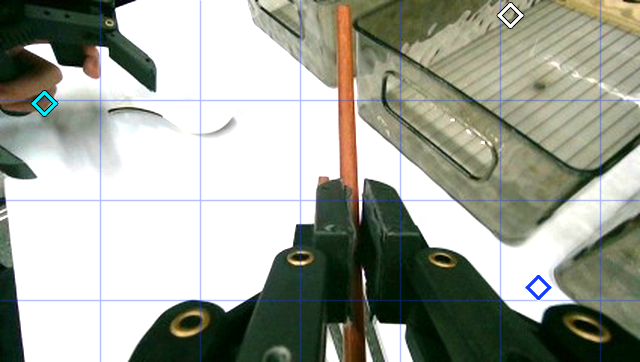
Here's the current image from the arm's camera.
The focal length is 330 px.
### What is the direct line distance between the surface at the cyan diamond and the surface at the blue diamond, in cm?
37 cm.

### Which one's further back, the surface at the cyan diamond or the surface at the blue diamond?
The surface at the cyan diamond.

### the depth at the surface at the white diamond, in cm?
31 cm.

